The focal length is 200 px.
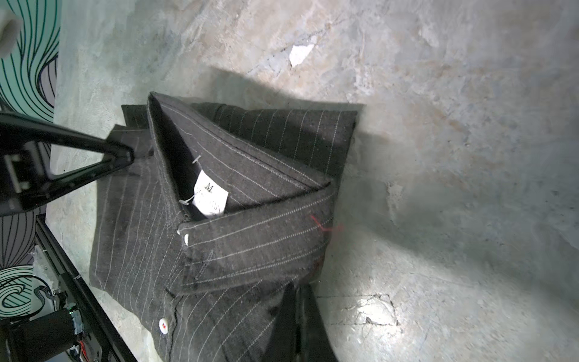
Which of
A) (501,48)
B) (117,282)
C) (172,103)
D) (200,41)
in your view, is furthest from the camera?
(117,282)

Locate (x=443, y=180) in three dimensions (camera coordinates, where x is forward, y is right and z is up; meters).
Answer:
(0.117, 0.084, -0.001)

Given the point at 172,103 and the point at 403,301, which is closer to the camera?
the point at 403,301

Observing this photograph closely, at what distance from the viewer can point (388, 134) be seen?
0.424 ft

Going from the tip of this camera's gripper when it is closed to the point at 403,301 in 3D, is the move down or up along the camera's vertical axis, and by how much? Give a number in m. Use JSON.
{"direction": "down", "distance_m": 0.022}

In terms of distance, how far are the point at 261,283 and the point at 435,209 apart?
12.0cm

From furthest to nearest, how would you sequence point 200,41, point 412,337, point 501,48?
point 200,41 → point 412,337 → point 501,48

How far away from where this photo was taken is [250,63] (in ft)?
0.590

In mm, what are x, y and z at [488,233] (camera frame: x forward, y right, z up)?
(108, 102, -28)

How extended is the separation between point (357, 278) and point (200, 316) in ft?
0.407

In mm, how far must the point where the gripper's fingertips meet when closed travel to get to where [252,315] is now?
65

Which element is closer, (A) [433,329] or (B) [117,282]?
(A) [433,329]

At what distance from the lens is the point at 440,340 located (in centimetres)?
11.9

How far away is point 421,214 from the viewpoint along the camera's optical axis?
0.399ft

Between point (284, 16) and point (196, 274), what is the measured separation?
0.686 feet

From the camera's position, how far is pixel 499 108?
0.105 metres

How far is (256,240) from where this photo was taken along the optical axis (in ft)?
0.438

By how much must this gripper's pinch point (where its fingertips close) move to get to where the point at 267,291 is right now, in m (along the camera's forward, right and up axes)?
(0.045, -0.019, -0.022)

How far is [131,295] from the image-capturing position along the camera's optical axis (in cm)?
22.5

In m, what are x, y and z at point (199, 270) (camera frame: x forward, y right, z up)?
(0.166, -0.079, -0.071)

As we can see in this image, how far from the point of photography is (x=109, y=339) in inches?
12.48

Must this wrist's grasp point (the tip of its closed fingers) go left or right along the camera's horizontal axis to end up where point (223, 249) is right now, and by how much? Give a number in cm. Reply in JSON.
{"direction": "left", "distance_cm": 5.2}

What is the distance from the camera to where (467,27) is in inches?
4.35

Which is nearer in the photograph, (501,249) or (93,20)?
(501,249)

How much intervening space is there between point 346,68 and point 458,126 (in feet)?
0.249

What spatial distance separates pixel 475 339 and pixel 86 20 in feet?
1.988

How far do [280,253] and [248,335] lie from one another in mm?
60
